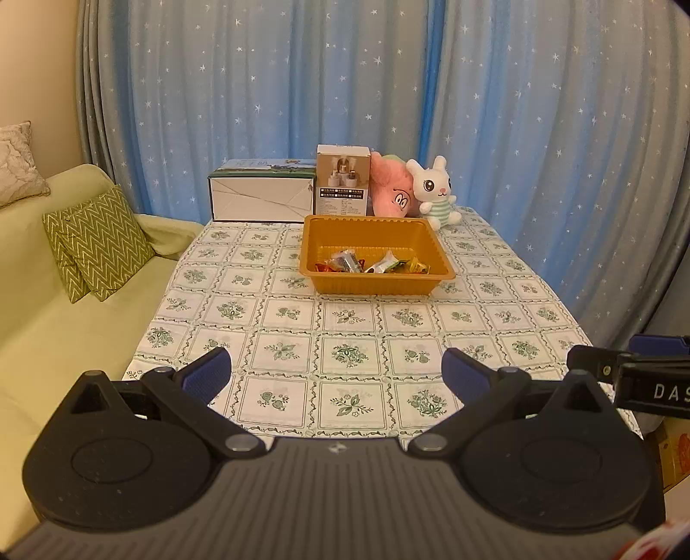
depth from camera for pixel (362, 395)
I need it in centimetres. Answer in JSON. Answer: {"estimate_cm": 40.6}
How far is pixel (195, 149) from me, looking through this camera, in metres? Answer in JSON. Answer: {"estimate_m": 1.146}
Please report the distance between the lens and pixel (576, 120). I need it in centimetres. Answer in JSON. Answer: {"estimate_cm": 73.9}
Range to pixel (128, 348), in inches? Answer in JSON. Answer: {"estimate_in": 33.4}
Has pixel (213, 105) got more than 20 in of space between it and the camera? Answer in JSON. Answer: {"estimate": true}
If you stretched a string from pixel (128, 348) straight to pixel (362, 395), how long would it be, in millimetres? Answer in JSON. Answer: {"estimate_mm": 828}
